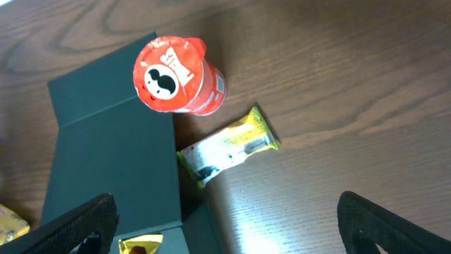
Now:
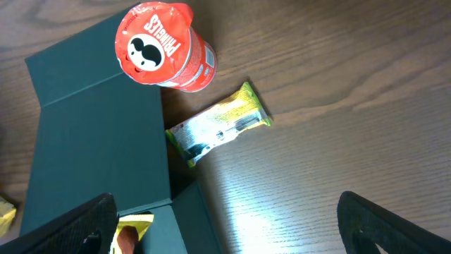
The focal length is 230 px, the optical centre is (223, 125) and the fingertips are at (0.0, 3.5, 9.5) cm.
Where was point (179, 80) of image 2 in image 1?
[191, 107]
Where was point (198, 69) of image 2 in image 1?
[209, 96]
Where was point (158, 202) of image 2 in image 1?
[168, 224]
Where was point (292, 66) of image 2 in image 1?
[298, 92]
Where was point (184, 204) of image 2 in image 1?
[193, 226]
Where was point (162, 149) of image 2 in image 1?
[173, 171]
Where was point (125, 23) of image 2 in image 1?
[142, 55]
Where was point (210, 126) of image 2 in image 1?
[219, 149]
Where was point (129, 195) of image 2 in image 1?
[140, 216]
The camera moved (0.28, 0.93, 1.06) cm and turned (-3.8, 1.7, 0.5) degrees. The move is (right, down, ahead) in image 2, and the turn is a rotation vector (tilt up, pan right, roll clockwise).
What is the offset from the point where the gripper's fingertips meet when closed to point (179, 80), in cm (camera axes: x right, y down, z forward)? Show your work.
Match in image 1: (191, 107)
Lens distortion: small
With the camera's turn undone = (191, 107) rotated by (3.8, -1.7, -0.5) degrees = (184, 92)
Parallax in y = 92 − 80 = 12 px
Pixels from centre = 92 − 125 = -33 px
Depth = (focal length × move down − pixels from centre × move ahead) / parallax = (230 × 0.93 − (-33) × 1.06) / 12 = (213.9 − (-34.98)) / 12 = 248.88 / 12 = 20.7 cm
Right of the camera = (x − centre x) × depth / focal length = (179 − 223) × 20.7 / 230 = -4.0 cm
Down from the camera = (y − centre y) × depth / focal length = (80 − 125) × 20.7 / 230 = -4.0 cm
Offset = (right, down, depth) − fingertips = (-4.0, -4.0, 20.7) − (0.0, 3.5, 9.5) = (-4.0, -7.5, 11.2) cm
Between the fingers? no
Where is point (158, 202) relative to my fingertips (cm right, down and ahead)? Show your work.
Match in image 1: (168, 224)
Lens distortion: small
With the camera's turn undone = (168, 224) rotated by (3.8, -1.7, -0.5) degrees = (163, 208)
Parallax in y = 208 − 202 = 6 px, too small to triangulate
Estimated depth ≈ 22.4 cm
Right of the camera = (x − centre x) × depth / focal length = (158 − 223) × 22.4 / 230 = -6.3 cm
Down from the camera = (y − centre y) × depth / focal length = (202 − 125) × 22.4 / 230 = 7.5 cm
Offset = (right, down, depth) − fingertips = (-6.3, 7.5, 22.4) − (0.0, 3.5, 9.5) = (-6.3, 4.0, 12.9) cm
Between the fingers? no
